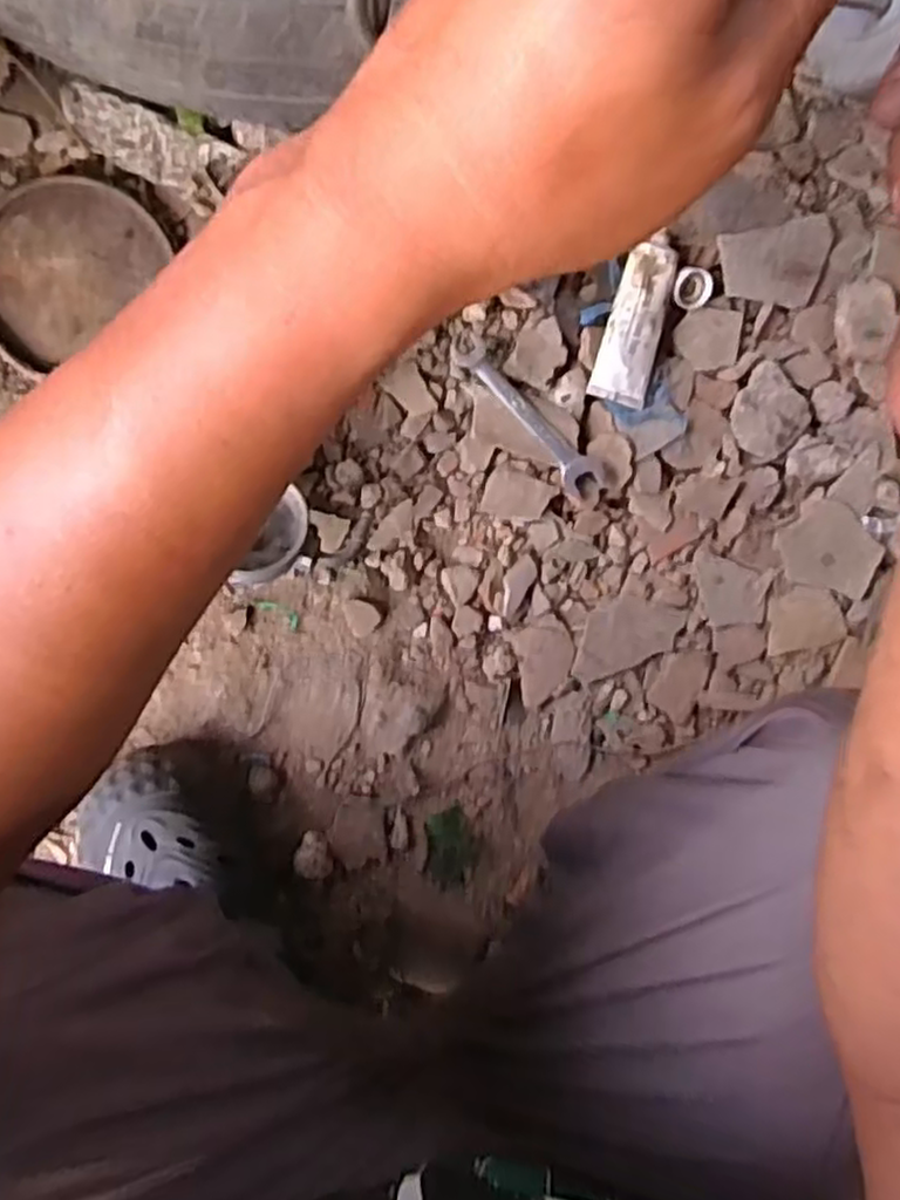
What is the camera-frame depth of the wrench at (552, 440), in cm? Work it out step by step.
Edge pixels: (454, 347), (599, 496)
True size across the view ≈ 15.7 cm
Size in pixels = sqrt((599 - 454)^2 + (496 - 347)^2) = 208 px
Focal length ≈ 860 px
Distance from the camera = focal length * true size / size in pixels = 860 * 15.7 / 208 = 64.9 cm
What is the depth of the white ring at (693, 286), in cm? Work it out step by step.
Edge pixels: (692, 266), (692, 312)
True size across the view ≈ 3.4 cm
Size in pixels = 312 - 266 = 46 px
Distance from the camera = focal length * true size / size in pixels = 860 * 3.4 / 46 = 63.6 cm
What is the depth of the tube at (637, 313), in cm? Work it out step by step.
Edge pixels: (663, 238), (613, 402)
True size across the view ≈ 12.7 cm
Size in pixels = sqrt((663 - 613)^2 + (402 - 238)^2) = 171 px
Distance from the camera = focal length * true size / size in pixels = 860 * 12.7 / 171 = 63.9 cm
